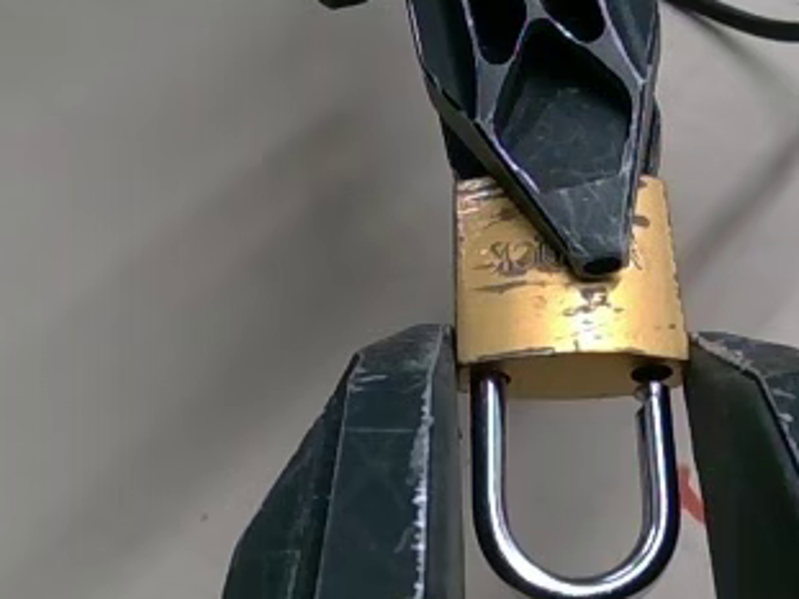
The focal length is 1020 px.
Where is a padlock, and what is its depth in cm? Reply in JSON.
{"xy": [545, 330], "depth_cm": 10.1}
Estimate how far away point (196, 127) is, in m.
0.24
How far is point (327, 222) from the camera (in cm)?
22.8
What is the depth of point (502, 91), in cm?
11.4
